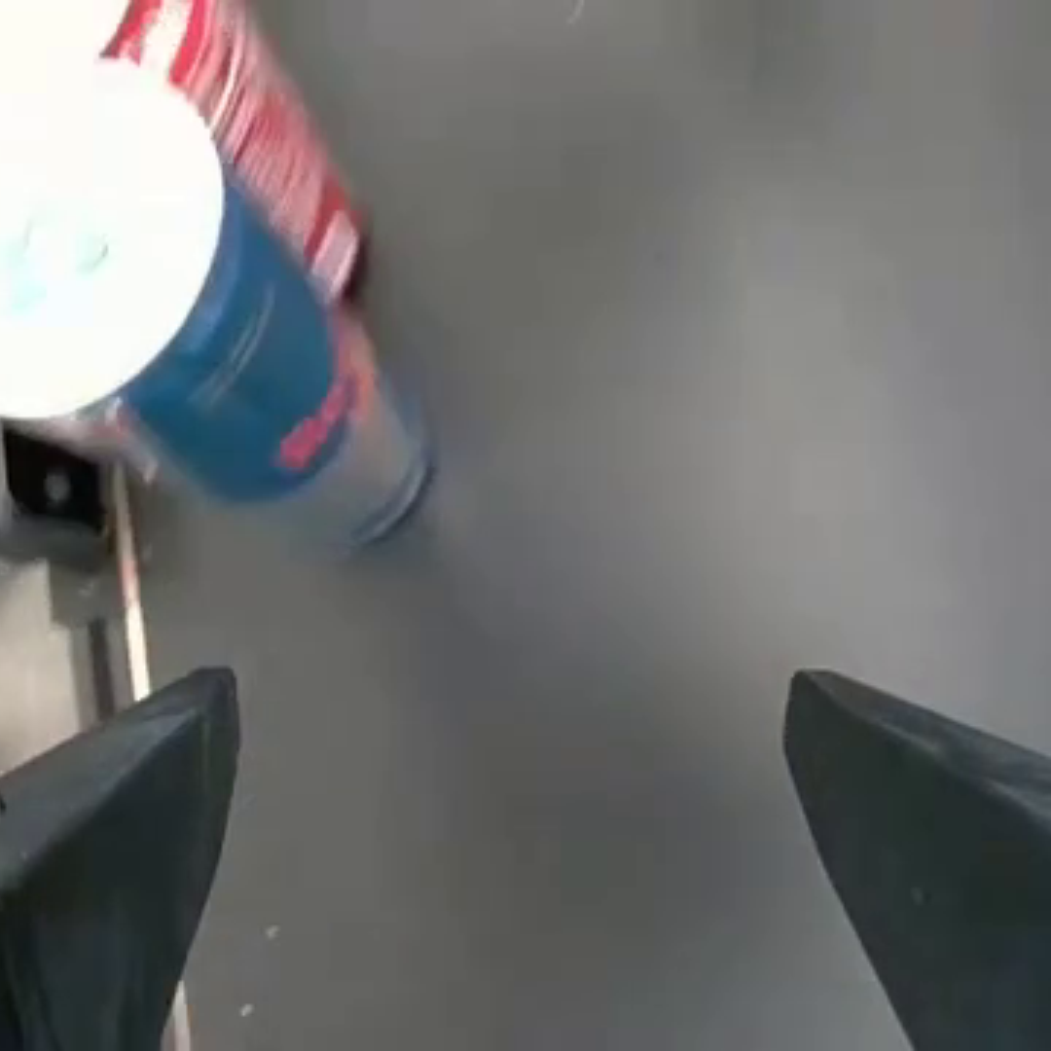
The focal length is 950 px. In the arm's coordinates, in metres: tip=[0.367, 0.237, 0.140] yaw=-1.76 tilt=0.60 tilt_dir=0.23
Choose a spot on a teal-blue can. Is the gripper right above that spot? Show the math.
Teal-blue can: at (144, 293)
Where the gripper would land: (613, 697)
Offset right in the image: about -0.052 m
Offset up in the image: about 0.056 m
Image right, in the arm's axes = (cos(yaw), sin(yaw)) = (cos(-1.76), sin(-1.76)) = (-0.188, -0.982)
Image up, in the arm's axes = (-sin(yaw), cos(yaw)) = (0.982, -0.188)
Move = offset right * image right + offset up * image up = -0.052 * (-0.188, -0.982) + 0.056 * (0.982, -0.188) = (0.065, 0.041) m
New position = tip + move = (0.367, 0.237) + (0.065, 0.041) = (0.432, 0.278) m
Length of the move = sqrt(0.065^2 + 0.041^2) = 0.077 m
Lined up (within 0.02 m)? 0.077 >= 0.02, so no
